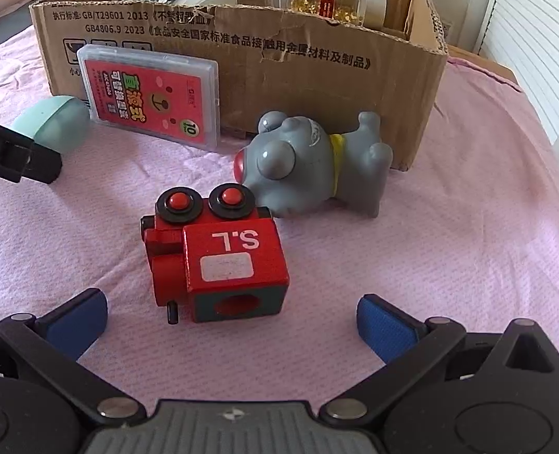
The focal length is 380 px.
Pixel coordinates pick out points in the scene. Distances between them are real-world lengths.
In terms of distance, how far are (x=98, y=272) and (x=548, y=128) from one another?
2.604 ft

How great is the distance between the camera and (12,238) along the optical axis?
161 millimetres

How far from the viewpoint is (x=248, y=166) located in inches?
6.83

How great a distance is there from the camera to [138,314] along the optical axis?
14.6 centimetres

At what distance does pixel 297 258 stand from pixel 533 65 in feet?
2.809

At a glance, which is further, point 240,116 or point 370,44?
point 240,116

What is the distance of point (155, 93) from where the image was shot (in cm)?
19.4

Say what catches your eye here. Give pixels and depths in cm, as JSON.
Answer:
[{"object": "cardboard box", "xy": [298, 58], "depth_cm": 17.8}, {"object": "red toy train", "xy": [221, 261], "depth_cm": 13.7}, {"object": "grey toy dog", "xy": [314, 167], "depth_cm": 16.9}, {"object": "light blue egg-shaped case", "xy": [60, 123], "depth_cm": 19.3}, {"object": "red label", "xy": [153, 99], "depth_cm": 19.9}]

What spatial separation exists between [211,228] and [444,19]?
4.342ft

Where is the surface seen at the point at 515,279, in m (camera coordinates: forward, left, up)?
(0.178, -0.127, -0.029)

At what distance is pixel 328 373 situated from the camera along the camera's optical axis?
14.1cm

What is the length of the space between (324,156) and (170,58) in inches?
3.66

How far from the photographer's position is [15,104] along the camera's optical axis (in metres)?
0.236

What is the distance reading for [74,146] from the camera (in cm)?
20.7

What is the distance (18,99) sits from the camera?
0.240 metres

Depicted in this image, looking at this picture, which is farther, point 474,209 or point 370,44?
point 474,209

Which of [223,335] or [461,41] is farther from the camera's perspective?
[461,41]

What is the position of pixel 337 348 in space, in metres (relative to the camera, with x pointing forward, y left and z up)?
(0.148, -0.024, -0.048)
